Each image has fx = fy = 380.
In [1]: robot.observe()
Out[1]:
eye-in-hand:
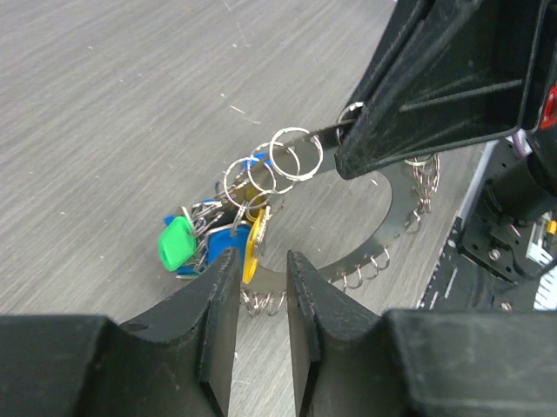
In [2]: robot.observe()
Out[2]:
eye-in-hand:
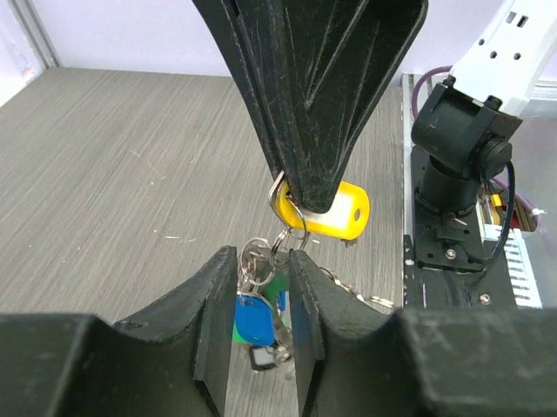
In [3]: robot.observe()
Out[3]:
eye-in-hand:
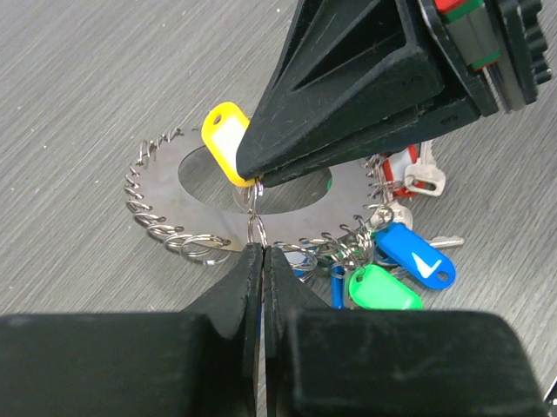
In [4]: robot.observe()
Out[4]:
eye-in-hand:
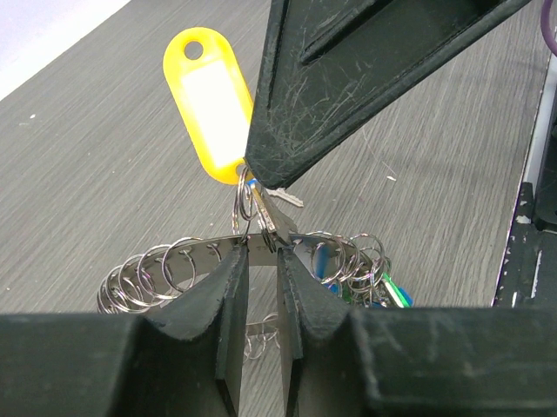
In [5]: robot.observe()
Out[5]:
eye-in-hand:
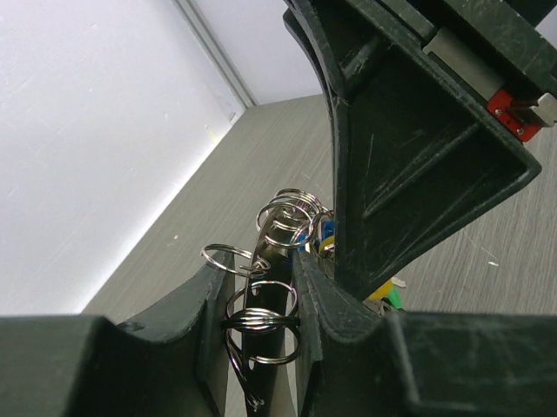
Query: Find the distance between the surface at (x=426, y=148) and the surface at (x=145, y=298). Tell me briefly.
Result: They're about 55.3 cm apart.
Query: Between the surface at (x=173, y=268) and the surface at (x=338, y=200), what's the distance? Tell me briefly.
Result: I'd say 51.9 cm.
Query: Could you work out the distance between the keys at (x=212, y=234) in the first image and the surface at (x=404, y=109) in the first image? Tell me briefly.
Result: About 10.1 cm.
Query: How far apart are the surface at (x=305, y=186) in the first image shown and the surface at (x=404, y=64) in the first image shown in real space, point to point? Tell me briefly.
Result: It comes to 24.4 cm.
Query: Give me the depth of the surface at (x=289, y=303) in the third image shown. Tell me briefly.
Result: 8.8 cm or so.
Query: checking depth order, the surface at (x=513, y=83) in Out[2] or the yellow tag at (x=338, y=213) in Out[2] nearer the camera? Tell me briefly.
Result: the yellow tag at (x=338, y=213) in Out[2]
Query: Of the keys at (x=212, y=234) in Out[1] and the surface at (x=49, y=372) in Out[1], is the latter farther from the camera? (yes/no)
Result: No
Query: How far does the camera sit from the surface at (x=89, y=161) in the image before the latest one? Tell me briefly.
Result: The depth is 43.3 cm.
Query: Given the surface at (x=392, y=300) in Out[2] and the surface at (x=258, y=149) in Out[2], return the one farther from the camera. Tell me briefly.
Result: That would be the surface at (x=258, y=149) in Out[2].
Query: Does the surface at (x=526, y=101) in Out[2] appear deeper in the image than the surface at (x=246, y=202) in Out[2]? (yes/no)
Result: No
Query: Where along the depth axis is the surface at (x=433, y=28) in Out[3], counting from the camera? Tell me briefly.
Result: 8.2 cm, roughly.
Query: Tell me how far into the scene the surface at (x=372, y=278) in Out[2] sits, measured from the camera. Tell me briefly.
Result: About 39.7 cm.
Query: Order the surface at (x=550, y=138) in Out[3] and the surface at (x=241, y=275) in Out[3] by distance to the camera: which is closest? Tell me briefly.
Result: The surface at (x=241, y=275) in Out[3] is closer to the camera.
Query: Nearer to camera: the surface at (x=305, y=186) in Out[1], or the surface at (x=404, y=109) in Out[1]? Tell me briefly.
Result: The surface at (x=404, y=109) in Out[1].
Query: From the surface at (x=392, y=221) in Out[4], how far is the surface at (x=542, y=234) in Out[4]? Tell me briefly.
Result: About 10.3 cm apart.
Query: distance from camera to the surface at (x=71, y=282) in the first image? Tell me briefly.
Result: Close to 28.7 cm.
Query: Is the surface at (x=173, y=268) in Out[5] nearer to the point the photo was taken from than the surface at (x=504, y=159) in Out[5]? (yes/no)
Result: No
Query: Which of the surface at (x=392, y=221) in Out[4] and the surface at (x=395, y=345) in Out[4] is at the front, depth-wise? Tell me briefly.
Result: The surface at (x=395, y=345) in Out[4], I think.
